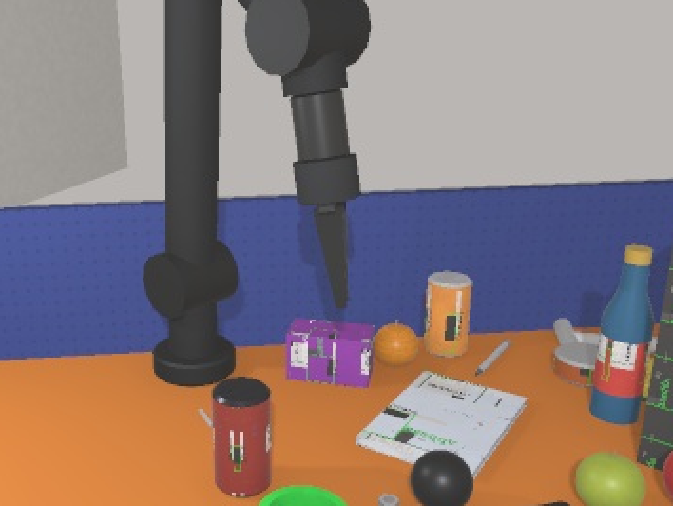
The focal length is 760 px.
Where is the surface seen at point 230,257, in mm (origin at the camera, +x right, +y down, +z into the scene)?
(-155, 7, 1110)

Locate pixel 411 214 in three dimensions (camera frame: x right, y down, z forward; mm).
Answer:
(133, -70, 1405)

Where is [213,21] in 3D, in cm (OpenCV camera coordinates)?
(-15.6, -29.4, 96.0)

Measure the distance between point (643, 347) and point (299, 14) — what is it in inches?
23.60

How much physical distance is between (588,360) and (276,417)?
0.460 meters

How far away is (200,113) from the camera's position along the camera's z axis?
988 millimetres

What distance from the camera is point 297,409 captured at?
1046 millimetres

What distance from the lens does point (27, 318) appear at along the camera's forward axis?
1311mm

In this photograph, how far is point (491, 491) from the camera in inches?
35.10

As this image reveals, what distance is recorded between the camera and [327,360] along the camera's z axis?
1.110 meters

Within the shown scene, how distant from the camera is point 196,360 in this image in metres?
1.101

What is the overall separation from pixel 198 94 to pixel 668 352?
0.636 metres

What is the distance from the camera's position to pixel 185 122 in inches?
38.92

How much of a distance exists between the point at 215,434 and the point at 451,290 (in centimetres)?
48.1

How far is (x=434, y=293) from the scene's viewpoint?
1197 mm

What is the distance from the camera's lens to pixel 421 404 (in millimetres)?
1052
